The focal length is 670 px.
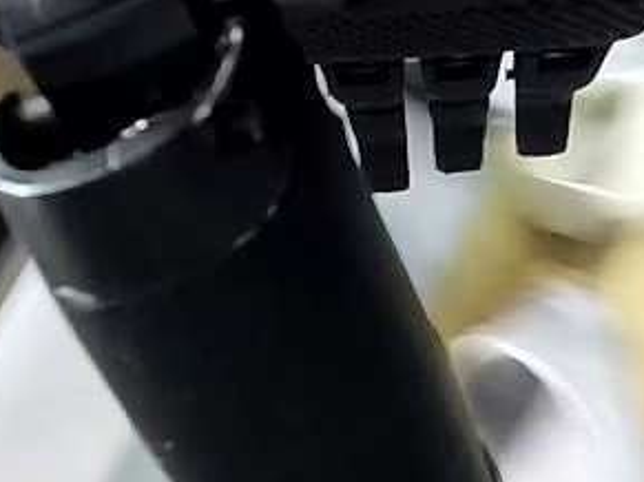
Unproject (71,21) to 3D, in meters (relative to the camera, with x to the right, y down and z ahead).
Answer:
(-0.021, -0.018, 0.057)

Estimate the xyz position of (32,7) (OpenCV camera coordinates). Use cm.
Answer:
(-2.4, -2.0, 5.8)

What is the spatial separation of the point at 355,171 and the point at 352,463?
3.4cm

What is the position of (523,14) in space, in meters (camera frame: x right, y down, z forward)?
(0.020, -0.023, 0.065)

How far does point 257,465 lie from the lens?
76 millimetres

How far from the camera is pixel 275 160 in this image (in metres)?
0.06

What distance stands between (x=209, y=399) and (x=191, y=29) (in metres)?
0.04

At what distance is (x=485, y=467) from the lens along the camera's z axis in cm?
9.9

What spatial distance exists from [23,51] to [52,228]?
0.01 m

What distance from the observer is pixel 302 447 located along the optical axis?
7.5 cm

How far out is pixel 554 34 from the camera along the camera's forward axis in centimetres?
7.1

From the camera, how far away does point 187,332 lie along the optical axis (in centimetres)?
6.6

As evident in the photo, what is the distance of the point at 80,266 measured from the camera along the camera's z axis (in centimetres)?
6.2

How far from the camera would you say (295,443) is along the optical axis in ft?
0.25

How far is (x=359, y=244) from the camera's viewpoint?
0.240ft
